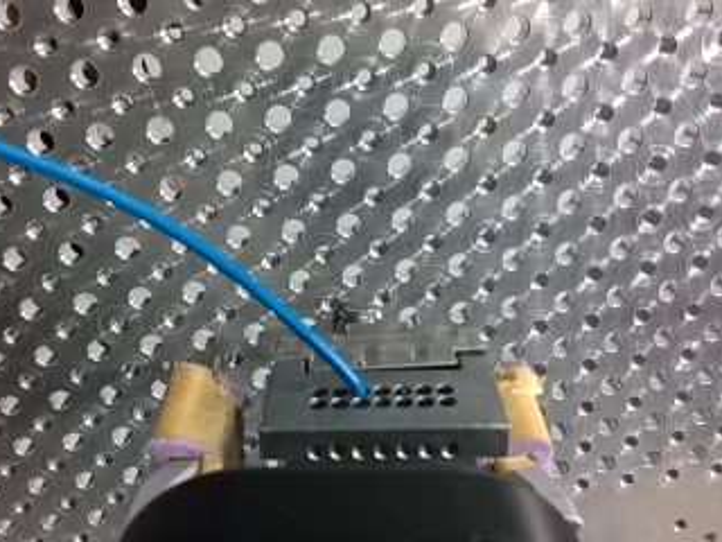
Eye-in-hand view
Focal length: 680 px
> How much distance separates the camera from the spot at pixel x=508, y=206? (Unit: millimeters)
268mm
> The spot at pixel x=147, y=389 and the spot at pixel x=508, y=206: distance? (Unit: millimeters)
167mm
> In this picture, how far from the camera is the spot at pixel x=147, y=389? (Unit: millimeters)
286mm
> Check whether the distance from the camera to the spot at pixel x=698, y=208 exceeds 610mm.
no
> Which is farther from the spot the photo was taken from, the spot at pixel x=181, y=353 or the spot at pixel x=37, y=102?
the spot at pixel x=181, y=353
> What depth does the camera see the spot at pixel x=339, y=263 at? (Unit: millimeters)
271mm
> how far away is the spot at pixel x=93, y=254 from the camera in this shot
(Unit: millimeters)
261mm
